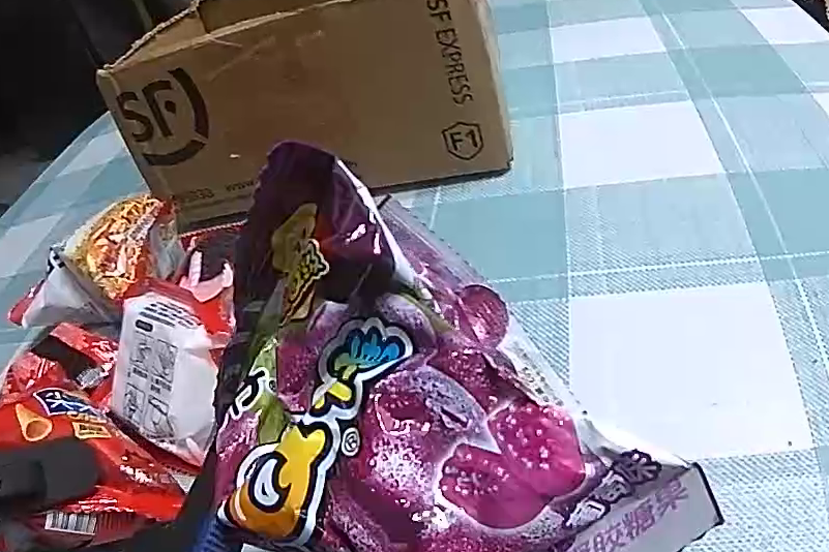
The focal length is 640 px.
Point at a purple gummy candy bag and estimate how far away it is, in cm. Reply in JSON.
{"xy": [397, 434], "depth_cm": 8.8}
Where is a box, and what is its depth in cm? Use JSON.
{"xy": [357, 52], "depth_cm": 26.7}
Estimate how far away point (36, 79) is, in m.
2.00
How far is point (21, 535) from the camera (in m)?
0.20
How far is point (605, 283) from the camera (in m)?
0.23
